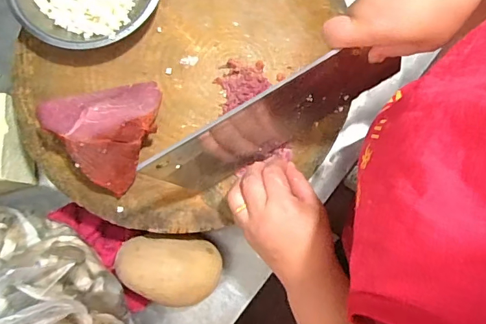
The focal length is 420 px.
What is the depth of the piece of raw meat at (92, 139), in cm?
43.5
